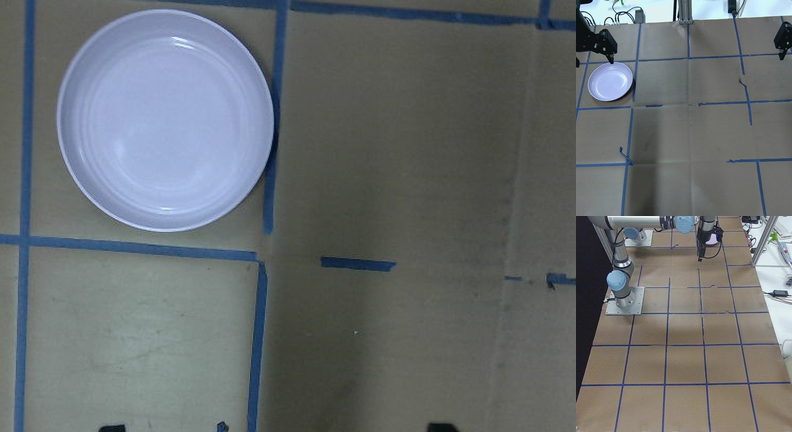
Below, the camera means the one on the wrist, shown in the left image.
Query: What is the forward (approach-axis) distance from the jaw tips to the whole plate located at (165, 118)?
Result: 12.8 in.
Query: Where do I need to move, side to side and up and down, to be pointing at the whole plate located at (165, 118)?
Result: Left: 3.3 in, up: 6.1 in.
